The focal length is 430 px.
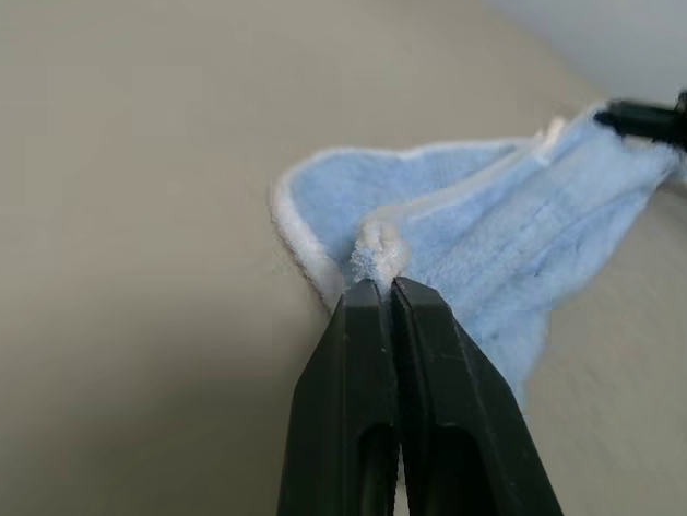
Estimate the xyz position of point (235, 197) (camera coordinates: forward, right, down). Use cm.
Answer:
(15.5, -3.9, -2.2)

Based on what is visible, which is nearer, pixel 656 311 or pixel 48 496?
pixel 48 496

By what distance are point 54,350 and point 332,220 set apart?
3.62 inches

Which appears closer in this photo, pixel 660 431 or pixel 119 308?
pixel 119 308

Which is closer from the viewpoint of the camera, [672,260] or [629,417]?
[629,417]

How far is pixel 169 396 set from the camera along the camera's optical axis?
10.2 centimetres

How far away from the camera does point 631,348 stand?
18.9 cm

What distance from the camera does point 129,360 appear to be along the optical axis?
0.10 m

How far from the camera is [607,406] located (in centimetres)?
15.8

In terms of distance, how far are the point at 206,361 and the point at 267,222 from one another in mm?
57

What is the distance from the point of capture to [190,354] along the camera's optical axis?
0.361 feet

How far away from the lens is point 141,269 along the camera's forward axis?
12.2 cm

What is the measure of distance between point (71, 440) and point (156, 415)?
0.67 inches

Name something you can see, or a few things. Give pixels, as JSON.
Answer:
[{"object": "towel", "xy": [507, 231]}]

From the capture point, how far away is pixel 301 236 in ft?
0.48

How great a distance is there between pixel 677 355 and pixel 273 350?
0.20 meters

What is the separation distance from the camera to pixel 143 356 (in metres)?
0.11

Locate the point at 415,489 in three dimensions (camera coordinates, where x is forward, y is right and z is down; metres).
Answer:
(0.065, 0.011, 0.035)
